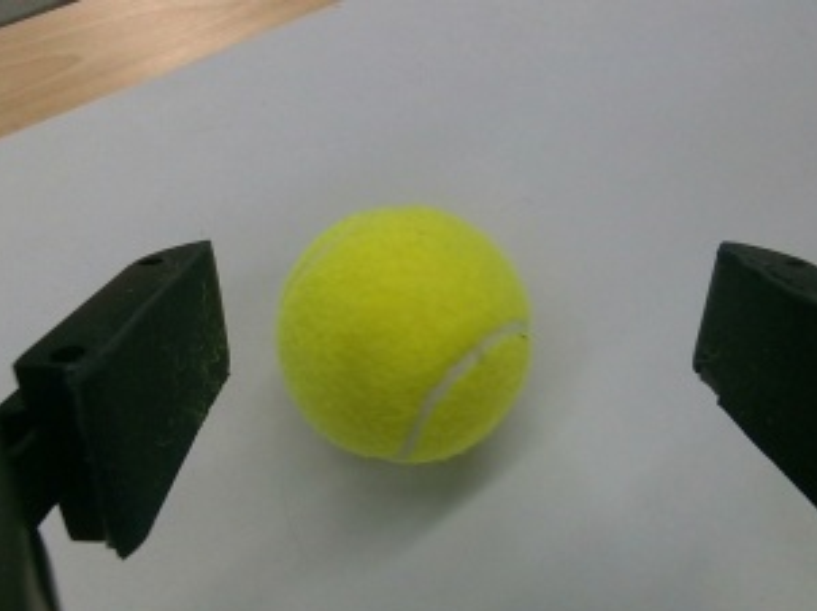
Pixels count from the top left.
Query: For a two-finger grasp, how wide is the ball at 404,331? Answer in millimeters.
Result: I'd say 60 millimeters.
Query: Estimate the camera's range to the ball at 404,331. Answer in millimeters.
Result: Close to 124 millimeters.
